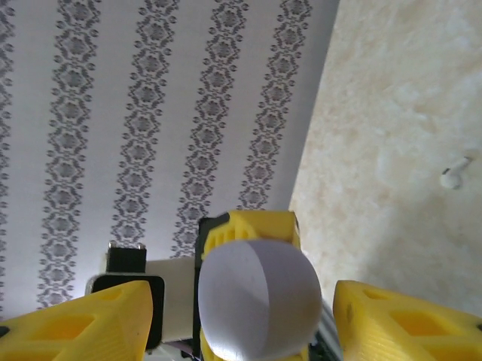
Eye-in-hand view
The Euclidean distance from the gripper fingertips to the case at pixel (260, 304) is 0.3 inches.
